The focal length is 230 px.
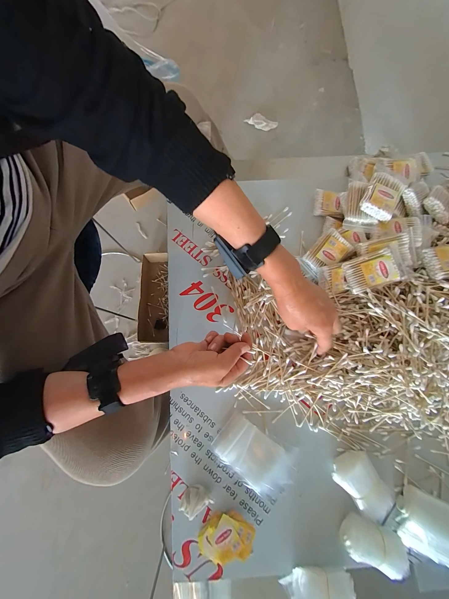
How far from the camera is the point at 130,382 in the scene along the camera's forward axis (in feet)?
0.973

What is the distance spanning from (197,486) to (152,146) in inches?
18.10

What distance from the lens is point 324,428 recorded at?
0.390 m

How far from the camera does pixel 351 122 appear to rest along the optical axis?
101.0 cm

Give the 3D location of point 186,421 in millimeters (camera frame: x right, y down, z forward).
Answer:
(-64, 207, 395)

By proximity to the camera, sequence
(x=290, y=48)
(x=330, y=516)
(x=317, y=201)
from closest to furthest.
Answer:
(x=330, y=516) < (x=317, y=201) < (x=290, y=48)

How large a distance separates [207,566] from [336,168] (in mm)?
755

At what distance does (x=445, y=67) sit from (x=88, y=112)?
1.417 metres

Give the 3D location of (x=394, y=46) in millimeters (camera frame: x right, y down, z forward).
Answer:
(706, -1049, 969)

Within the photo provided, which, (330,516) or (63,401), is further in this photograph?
(330,516)

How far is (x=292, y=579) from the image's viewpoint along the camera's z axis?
342mm

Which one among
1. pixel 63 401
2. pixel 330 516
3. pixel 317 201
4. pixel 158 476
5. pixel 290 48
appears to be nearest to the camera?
pixel 63 401

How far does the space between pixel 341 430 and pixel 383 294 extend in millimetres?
240

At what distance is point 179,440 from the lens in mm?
389

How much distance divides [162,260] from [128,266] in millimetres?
144

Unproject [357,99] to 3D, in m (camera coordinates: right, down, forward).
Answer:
(0.608, -0.914, 1.069)

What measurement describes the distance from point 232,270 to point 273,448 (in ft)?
0.963

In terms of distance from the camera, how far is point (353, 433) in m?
0.390

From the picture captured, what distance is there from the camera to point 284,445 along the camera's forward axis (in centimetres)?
38.2

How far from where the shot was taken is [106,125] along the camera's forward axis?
0.185m

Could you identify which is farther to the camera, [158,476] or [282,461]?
[158,476]

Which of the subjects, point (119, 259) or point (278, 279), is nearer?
point (278, 279)

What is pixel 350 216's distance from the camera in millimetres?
404
